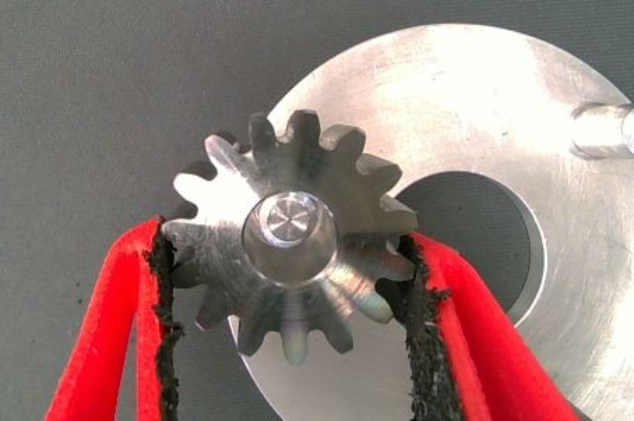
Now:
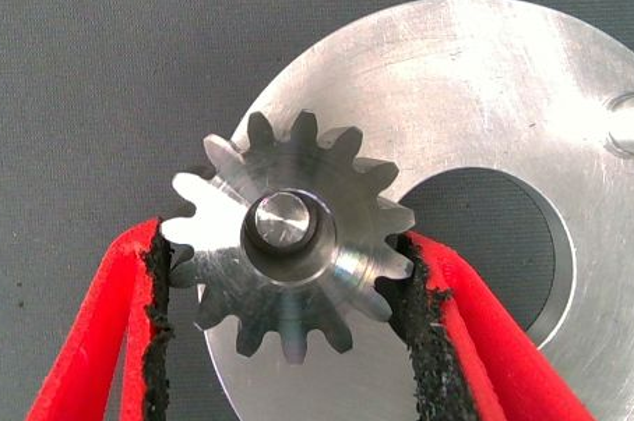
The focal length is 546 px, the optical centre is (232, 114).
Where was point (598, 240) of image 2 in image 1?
[566, 230]
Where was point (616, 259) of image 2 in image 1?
[582, 246]
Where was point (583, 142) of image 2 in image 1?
[550, 147]
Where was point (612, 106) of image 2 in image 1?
[574, 115]
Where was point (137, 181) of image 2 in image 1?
[174, 193]
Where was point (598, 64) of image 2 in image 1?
[560, 81]
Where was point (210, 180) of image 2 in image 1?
moved
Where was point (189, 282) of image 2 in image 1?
on the gripper
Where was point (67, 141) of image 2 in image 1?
[114, 161]
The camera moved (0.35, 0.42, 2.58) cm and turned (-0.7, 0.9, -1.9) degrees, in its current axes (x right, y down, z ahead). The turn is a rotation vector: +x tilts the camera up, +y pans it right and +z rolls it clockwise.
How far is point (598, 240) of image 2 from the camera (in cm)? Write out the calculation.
In image 1: (566, 230)
Lens distortion: small
With the camera's turn undone = (566, 230) rotated by (0.7, -0.9, 1.9) degrees = (550, 233)
Disparity in x = 550 - 598 = -48 px
Pixels from centre = 550 - 232 = 318 px
Depth = (focal length * move right - pixels from centre * move ahead) / disparity = (546 * 0.35 - 318 * 2.58) / (-48) = (191.1 - 820.44) / (-48) = -629.34 / (-48) = 13.1 cm
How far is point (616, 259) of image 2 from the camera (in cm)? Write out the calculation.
In image 1: (582, 246)
Lens distortion: small
With the camera's turn undone = (582, 246) rotated by (0.7, -0.9, 1.9) degrees = (565, 249)
Disparity in x = 565 - 616 = -51 px
Pixels from centre = 565 - 232 = 333 px
Depth = (focal length * move right - pixels from centre * move ahead) / disparity = (546 * 0.35 - 333 * 2.58) / (-51) = (191.1 - 859.14) / (-51) = -668.04 / (-51) = 13.1 cm
